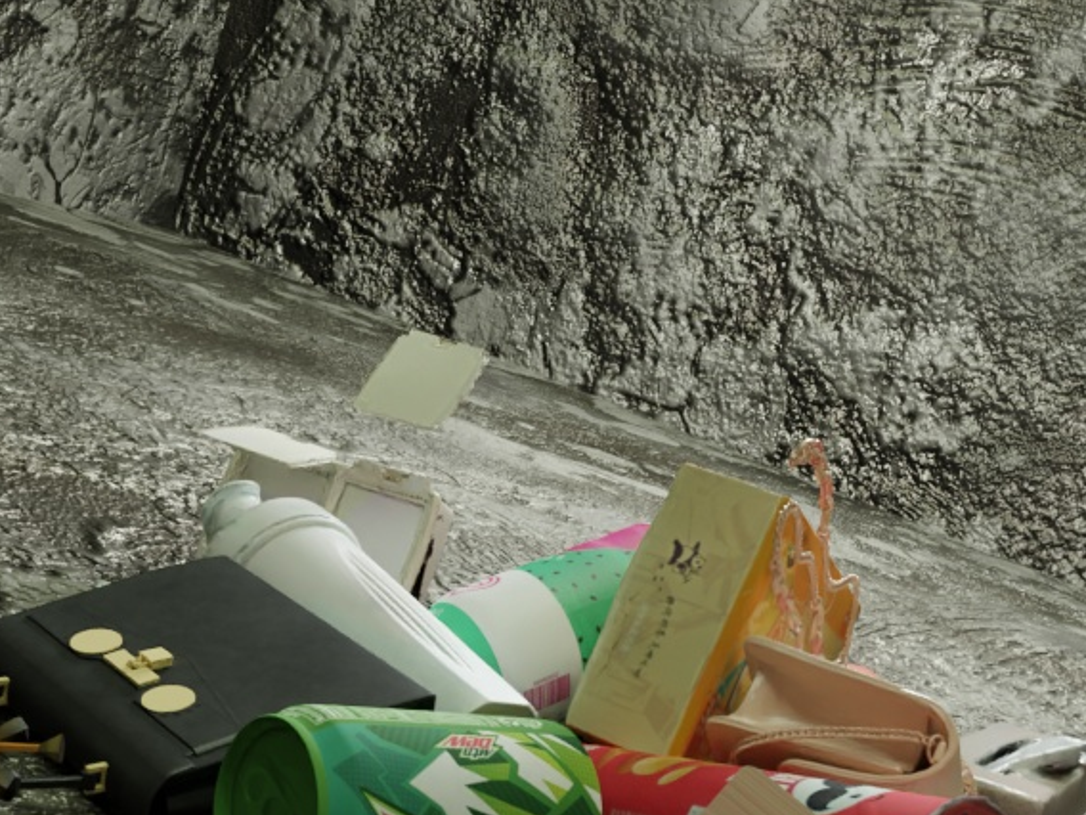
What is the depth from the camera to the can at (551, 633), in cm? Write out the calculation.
Edge pixels: (638, 523), (548, 718)
Real size across the view ≈ 12.2 cm
Size in pixels = √((638 - 548)² + (718 - 523)²) = 215 px
Focal length ≈ 1750 px
Depth = focal length × real size / size in pixels = 1750 × 12.2 / 215 = 99.3 cm
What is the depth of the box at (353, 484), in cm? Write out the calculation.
Edge pixels: (481, 348), (419, 599)
Real size across the view ≈ 15.8 cm
Size in pixels = √((481 - 419)² + (599 - 348)²) = 259 px
Depth = focal length × real size / size in pixels = 1750 × 15.8 / 259 = 106.8 cm
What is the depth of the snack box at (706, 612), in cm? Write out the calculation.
Edge pixels: (807, 442), (677, 755)
Real size across the view ≈ 17.8 cm
Size in pixels = √((807 - 677)² + (755 - 442)²) = 339 px
Depth = focal length × real size / size in pixels = 1750 × 17.8 / 339 = 91.9 cm
